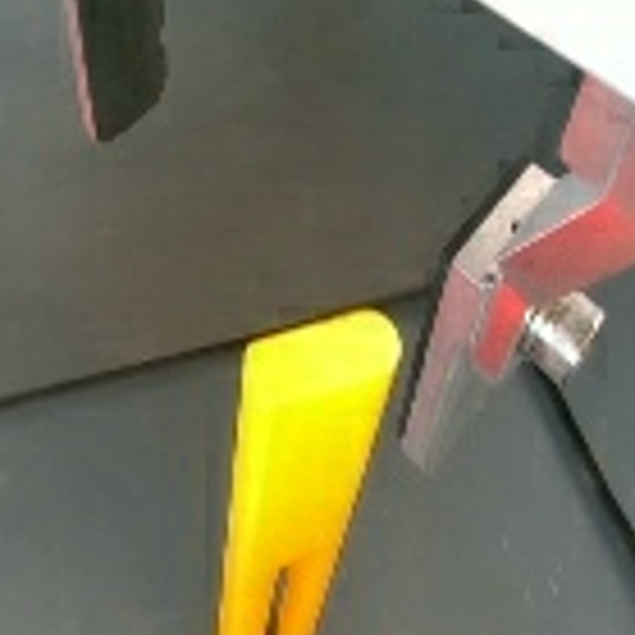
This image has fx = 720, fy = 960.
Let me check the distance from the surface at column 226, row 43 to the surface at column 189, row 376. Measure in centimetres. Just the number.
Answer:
12.1
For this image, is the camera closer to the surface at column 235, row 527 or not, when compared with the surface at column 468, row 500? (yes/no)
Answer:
Yes.
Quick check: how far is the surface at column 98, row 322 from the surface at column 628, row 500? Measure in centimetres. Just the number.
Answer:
25.4
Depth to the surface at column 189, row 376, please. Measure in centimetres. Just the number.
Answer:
35.1
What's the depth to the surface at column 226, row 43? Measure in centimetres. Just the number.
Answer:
33.9
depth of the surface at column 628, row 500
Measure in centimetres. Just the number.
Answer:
34.1
